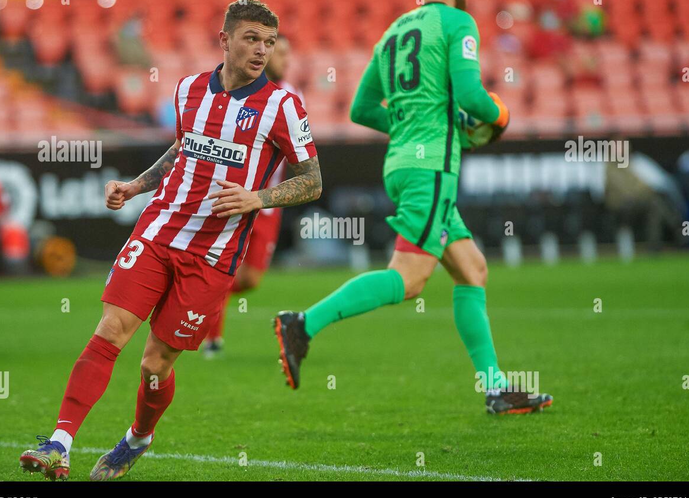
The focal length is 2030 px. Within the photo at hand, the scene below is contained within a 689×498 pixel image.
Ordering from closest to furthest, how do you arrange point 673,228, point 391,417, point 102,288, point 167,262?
point 167,262 < point 391,417 < point 102,288 < point 673,228

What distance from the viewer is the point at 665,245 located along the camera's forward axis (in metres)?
36.1

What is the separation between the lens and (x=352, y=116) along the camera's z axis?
12.1m

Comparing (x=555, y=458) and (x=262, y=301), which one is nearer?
(x=555, y=458)

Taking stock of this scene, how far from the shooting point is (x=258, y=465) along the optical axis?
29.2 ft

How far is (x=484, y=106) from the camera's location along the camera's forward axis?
10.5m

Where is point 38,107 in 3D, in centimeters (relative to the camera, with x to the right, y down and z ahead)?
(-613, -283, 4063)

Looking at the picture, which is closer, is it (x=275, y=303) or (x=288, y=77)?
(x=275, y=303)

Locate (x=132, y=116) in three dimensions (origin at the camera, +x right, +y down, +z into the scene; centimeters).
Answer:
(-413, -257, 3945)

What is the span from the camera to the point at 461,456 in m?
9.14

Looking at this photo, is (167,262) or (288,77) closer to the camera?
(167,262)

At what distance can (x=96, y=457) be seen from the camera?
370 inches

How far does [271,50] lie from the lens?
28.1 ft

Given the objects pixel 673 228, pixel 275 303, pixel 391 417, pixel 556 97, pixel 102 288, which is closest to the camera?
pixel 391 417

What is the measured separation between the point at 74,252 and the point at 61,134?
488 centimetres

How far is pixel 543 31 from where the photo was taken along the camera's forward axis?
45.5 m

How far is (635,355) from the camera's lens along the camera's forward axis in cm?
1524

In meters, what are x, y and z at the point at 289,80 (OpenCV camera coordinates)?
(-1.13, -3.46, 41.66)

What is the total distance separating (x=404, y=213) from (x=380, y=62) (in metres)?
1.19

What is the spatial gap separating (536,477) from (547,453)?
933 mm

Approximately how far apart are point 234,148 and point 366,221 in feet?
82.8

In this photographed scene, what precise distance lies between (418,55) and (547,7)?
3608 centimetres

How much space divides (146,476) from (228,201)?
53.2 inches
